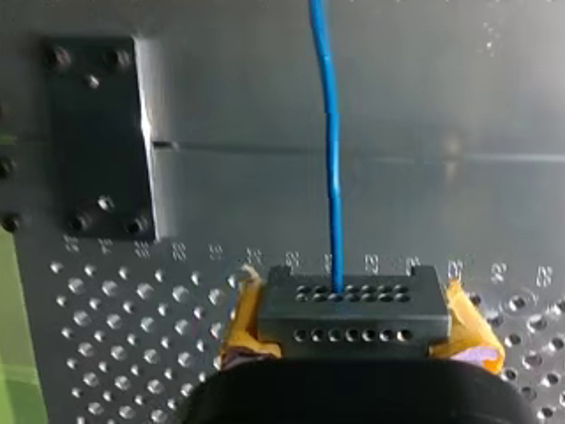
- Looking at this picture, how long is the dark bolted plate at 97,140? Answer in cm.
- About 9.5 centimeters.
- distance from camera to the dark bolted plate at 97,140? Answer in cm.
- About 25.7 centimeters.
